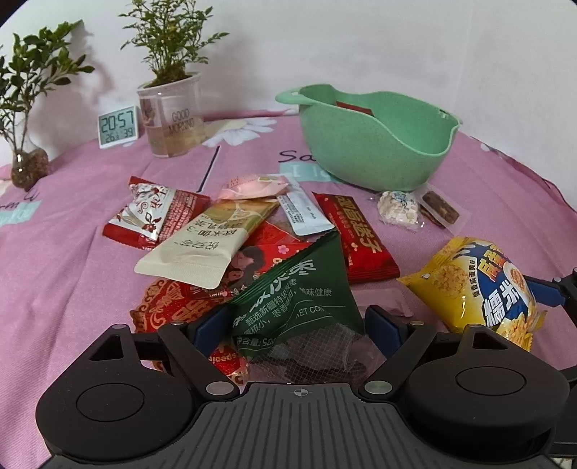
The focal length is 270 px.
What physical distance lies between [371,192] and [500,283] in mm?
191

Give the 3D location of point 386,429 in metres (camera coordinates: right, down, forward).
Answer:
(0.019, 0.040, 0.046)

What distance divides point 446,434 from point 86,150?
631 mm

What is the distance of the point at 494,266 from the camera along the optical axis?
13.8 centimetres

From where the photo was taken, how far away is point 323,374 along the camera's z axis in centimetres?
12.6

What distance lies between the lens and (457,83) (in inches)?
19.52

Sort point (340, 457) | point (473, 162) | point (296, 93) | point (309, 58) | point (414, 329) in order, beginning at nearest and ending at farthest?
point (340, 457)
point (414, 329)
point (296, 93)
point (473, 162)
point (309, 58)

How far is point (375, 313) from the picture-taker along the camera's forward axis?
0.396 ft

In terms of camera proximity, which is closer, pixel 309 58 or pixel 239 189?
pixel 239 189

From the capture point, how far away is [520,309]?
0.386 feet

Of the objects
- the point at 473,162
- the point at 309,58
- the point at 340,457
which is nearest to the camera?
the point at 340,457

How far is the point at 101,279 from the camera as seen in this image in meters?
0.189

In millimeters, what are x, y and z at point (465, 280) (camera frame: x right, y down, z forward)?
(100, 21, 140)

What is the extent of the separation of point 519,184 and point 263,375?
0.515 m

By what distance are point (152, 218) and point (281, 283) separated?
0.135 meters

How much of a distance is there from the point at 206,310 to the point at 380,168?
18.8 centimetres

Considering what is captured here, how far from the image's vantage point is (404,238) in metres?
0.242

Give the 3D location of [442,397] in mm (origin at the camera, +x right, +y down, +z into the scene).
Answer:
(34, 36, 49)

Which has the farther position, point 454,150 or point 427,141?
point 454,150

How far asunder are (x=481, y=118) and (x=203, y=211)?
24.29 inches

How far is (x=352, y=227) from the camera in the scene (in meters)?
0.221

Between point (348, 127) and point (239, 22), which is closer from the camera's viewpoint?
point (348, 127)

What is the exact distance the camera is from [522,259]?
0.739ft
